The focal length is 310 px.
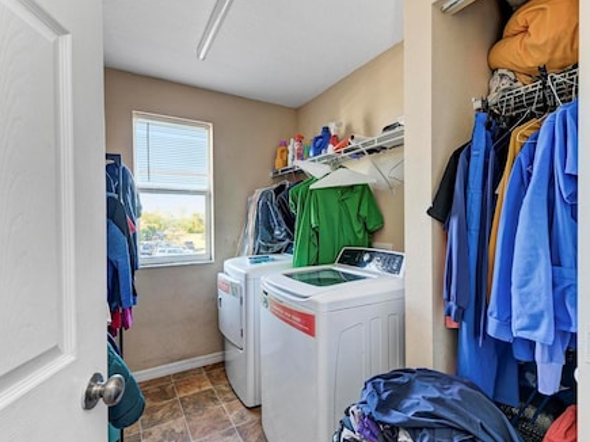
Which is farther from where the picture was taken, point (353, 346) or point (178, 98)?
point (178, 98)

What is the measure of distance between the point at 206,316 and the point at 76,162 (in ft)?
8.53

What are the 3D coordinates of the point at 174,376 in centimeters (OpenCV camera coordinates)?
(-107, 137, 275)

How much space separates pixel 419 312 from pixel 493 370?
32cm

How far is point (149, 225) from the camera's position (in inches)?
109

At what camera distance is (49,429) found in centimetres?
52

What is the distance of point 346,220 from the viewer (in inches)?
91.8

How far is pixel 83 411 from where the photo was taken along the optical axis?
610 mm

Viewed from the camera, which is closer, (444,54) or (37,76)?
(37,76)

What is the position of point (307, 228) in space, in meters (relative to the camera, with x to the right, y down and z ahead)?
(0.08, 0.05, 2.26)

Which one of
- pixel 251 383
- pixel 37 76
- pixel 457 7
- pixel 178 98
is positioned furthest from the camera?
pixel 178 98

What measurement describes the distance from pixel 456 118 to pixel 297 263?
1343 millimetres

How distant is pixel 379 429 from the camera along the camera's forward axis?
0.95 metres

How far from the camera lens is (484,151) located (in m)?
1.21

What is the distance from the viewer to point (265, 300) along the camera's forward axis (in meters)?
1.79

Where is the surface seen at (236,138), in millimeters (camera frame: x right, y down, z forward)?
(-584, -816, 3080)

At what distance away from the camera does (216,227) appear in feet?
9.83

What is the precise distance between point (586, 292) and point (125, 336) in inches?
116

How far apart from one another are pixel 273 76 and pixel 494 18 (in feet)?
5.45

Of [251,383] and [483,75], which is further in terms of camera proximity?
[251,383]

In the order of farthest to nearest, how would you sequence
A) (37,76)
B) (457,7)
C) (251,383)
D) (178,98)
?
(178,98) > (251,383) > (457,7) > (37,76)

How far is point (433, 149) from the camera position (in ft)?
4.27

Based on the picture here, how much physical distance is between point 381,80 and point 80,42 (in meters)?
2.14
